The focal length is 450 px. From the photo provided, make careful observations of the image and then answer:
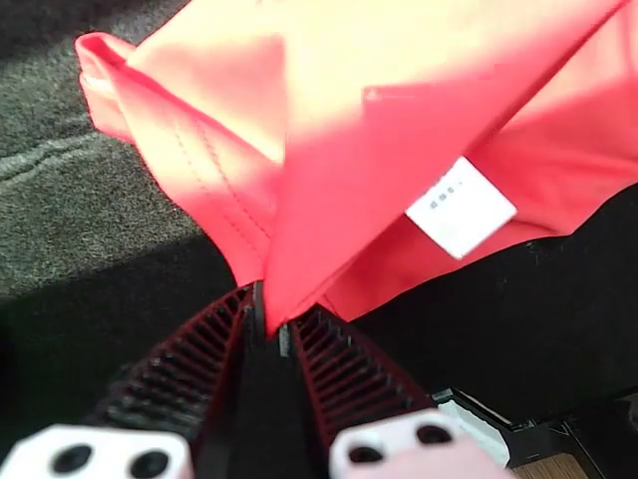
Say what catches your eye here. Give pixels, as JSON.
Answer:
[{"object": "red shirt", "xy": [329, 160]}, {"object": "white label", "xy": [461, 206]}]

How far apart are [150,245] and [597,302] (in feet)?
0.722

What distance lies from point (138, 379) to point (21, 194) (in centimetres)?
14.7

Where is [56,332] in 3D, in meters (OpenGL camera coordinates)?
(-0.127, -0.050, -0.229)

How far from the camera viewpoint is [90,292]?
21.9 cm

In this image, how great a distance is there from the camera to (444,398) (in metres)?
0.253

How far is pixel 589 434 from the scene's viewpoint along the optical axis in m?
0.265

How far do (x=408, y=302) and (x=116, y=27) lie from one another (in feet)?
0.573

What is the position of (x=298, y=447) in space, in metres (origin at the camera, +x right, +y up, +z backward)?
(-0.006, -0.127, -0.269)

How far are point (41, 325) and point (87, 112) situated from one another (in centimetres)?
11.4

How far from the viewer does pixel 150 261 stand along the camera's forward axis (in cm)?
21.2

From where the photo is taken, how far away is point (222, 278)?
0.217 m

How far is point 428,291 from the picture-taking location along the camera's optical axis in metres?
0.224

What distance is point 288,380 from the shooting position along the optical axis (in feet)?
0.804

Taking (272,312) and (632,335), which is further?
(632,335)

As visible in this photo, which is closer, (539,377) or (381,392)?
(381,392)

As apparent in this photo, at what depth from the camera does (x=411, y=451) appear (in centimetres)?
7.3

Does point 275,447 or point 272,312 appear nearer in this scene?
point 272,312
